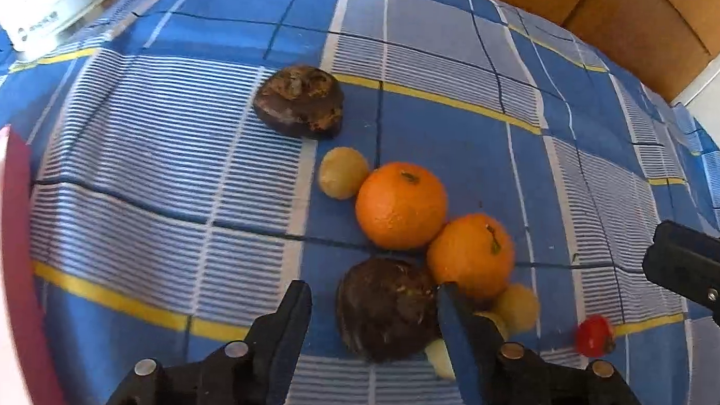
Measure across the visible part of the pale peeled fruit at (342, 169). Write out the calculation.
True span ~ 2.5 cm
Endpoints: (327, 195), (355, 150)
Span in pixels = sqrt((355 - 327)**2 + (195 - 150)**2) = 53 px
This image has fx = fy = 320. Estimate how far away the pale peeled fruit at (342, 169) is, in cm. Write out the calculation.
Depth = focal length * true span / span in pixels = 320 * 2.5 / 53 = 15.1 cm
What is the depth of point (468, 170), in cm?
18.7
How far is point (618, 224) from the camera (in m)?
0.21
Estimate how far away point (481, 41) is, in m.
0.26
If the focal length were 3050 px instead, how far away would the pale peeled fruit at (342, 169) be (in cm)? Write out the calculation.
Depth = focal length * true span / span in pixels = 3050 * 2.5 / 53 = 143.9 cm
